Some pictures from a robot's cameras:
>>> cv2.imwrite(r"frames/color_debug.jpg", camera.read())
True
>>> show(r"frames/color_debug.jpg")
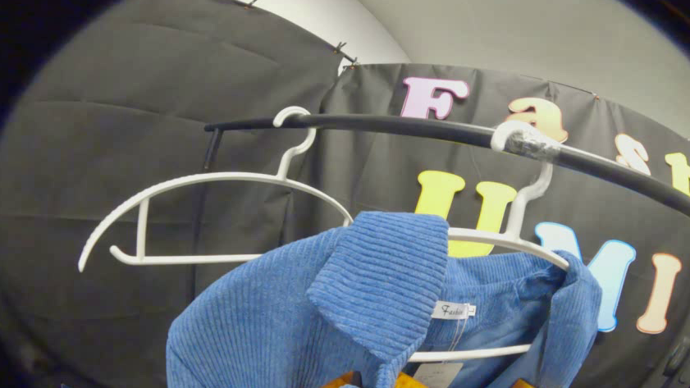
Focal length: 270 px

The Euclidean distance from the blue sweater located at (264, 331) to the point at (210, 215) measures 0.86 metres.
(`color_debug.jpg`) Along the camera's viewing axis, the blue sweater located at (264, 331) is 0.14 metres out.
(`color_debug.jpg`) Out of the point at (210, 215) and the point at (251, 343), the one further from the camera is the point at (210, 215).
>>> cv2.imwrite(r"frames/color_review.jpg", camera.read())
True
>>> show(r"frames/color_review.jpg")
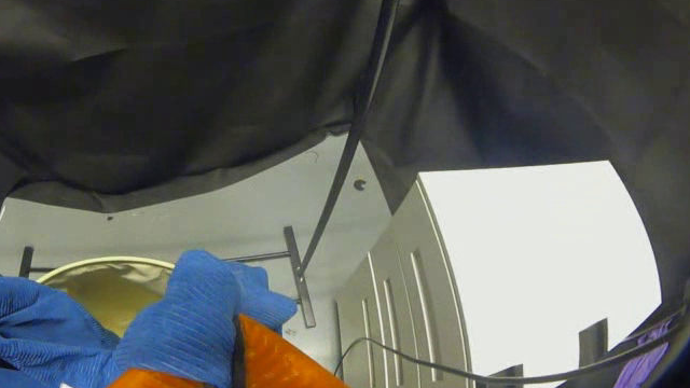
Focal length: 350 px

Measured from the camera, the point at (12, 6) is 0.36 metres away.
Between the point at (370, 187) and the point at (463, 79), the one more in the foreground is the point at (463, 79).
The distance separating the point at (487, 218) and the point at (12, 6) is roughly 1.01 metres.
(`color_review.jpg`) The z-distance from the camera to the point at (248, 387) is 0.09 metres.
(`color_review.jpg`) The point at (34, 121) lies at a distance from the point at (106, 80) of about 0.27 metres.
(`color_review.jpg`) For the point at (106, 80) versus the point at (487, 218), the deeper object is the point at (106, 80).
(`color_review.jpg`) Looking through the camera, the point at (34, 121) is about 0.60 metres away.
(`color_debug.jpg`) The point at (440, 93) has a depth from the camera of 1.04 metres.
